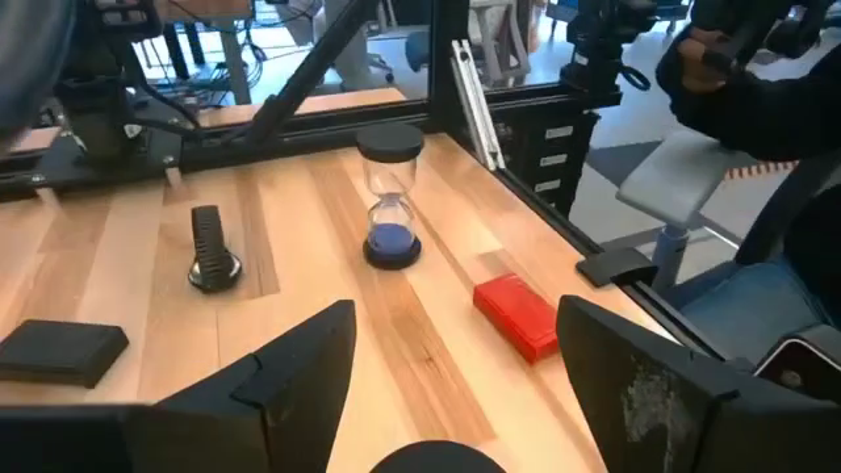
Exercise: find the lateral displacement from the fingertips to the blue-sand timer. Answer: Something like 3.3 cm left.
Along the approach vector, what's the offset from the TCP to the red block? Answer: That'd be 14.1 cm.
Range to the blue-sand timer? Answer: Somewhere near 30.5 cm.
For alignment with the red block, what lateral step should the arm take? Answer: Something like 4.9 cm right.
